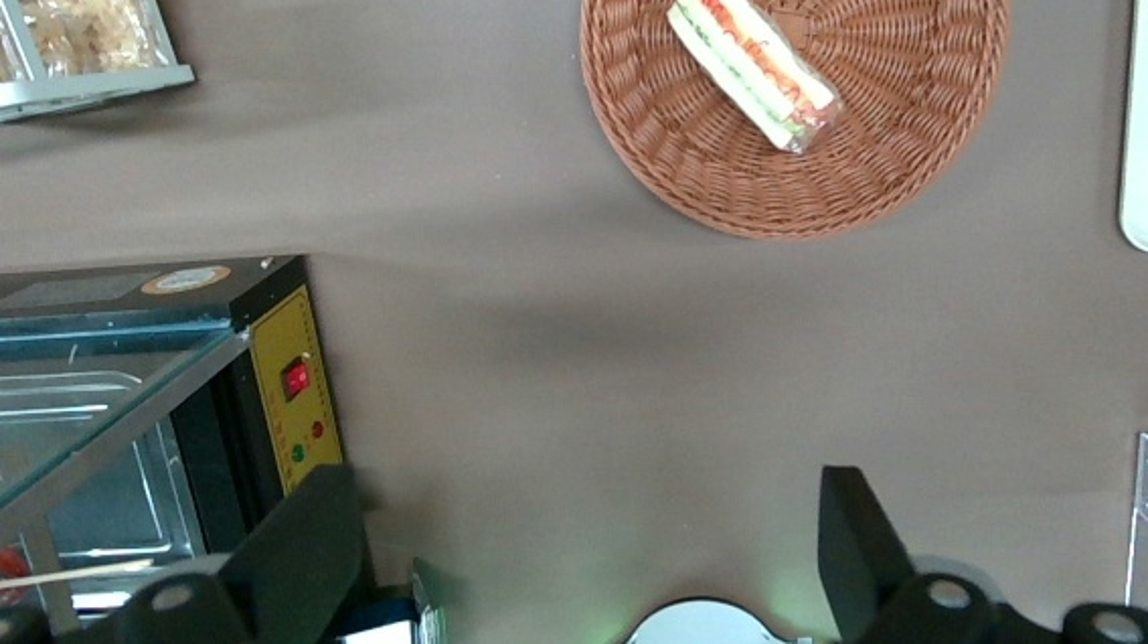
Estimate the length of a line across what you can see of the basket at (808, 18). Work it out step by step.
Actual span ≈ 29.1 cm
Edges: (582, 18), (1007, 18)
Span in pixels = 1007 - 582 = 425 px
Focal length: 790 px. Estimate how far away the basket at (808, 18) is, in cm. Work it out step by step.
Depth = focal length × actual span / span in pixels = 790 × 29.1 / 425 = 54.1 cm
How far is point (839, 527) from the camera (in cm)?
13.0
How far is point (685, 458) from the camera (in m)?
0.69
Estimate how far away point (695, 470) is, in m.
0.70
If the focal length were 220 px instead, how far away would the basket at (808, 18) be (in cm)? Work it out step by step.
Depth = focal length × actual span / span in pixels = 220 × 29.1 / 425 = 15.1 cm
